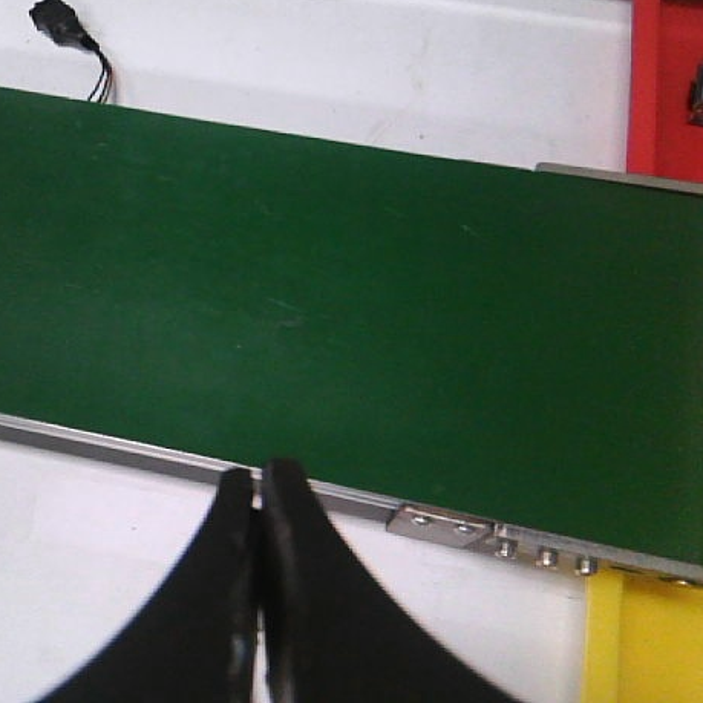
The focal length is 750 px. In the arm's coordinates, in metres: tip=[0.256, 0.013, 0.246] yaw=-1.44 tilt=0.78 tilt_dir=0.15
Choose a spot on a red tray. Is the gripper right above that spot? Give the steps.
Red tray: at (688, 13)
Going straight down, the gripper lands at: (287, 601)
Offset right in the picture ≈ 0.237 m
Offset up in the picture ≈ 0.313 m
Picture right, in the arm's axes = (cos(yaw), sin(yaw)) = (cos(-1.44), sin(-1.44)) = (0.130, -0.991)
Picture up, in the arm's axes = (-sin(yaw), cos(yaw)) = (0.991, 0.130)
Move = offset right × picture right + offset up × picture up = 0.237 × (0.130, -0.991) + 0.313 × (0.991, 0.130) = (0.341, -0.194) m
Target = tip + move = (0.256, 0.013) + (0.341, -0.194) = (0.597, -0.181) m
Distance to move = √(0.341² + (-0.194)²) = 0.392 m
Lined up (within 0.02 m)? 0.392 ≥ 0.02, so no
